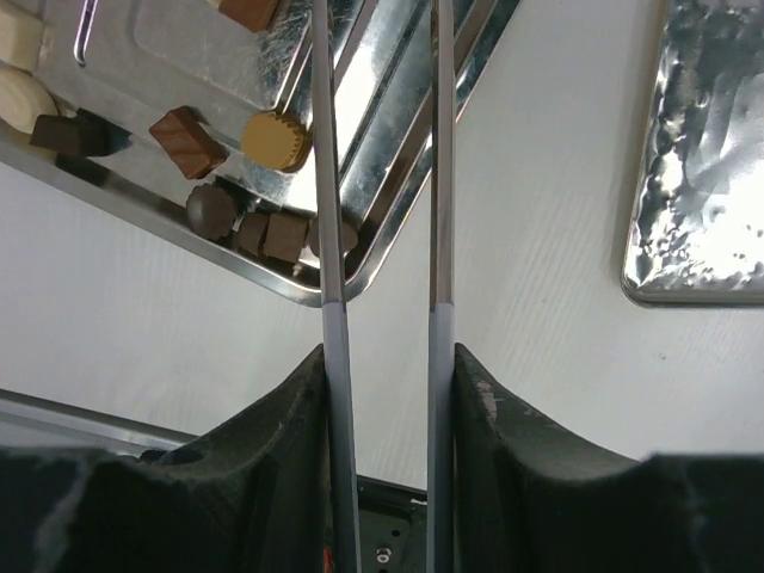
Question: How far ahead of the fingertips is the steel tray at x=149, y=56, measured along the gripper's pointing direction, in m? Format: JSON
Answer: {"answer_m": 0.185}

Question: Sighting down the gripper, is the steel tray at x=149, y=56 within 0.05 metres of that line? Format: JSON
Answer: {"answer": false}

